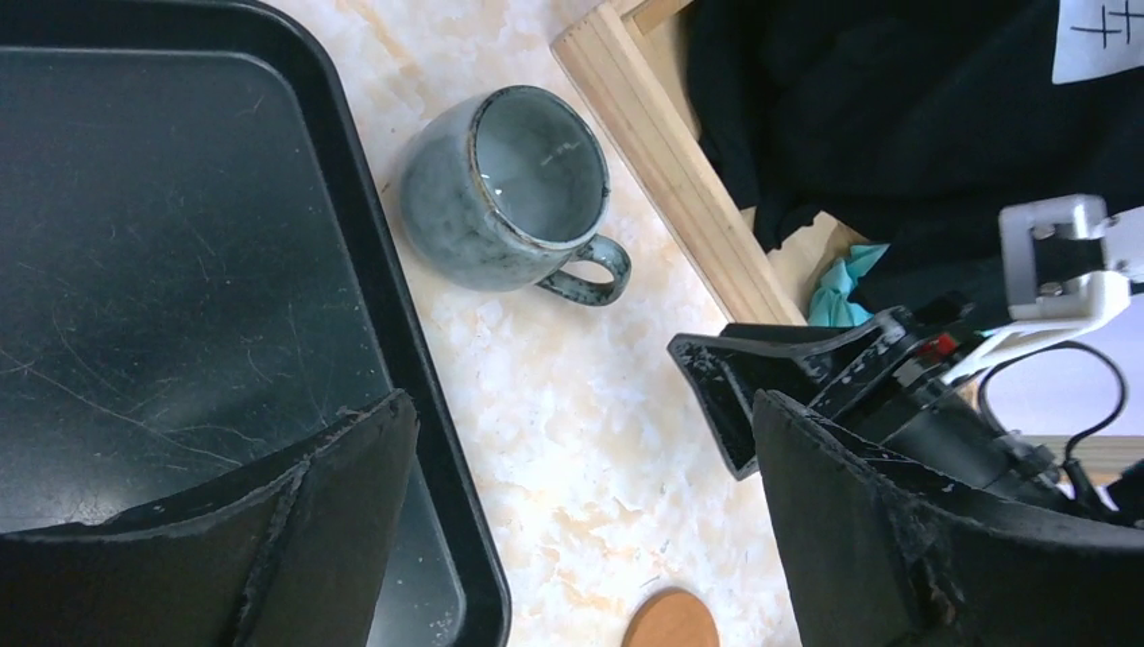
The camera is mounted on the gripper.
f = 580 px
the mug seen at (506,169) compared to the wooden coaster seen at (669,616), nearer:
the mug
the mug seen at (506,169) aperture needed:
10.2 cm
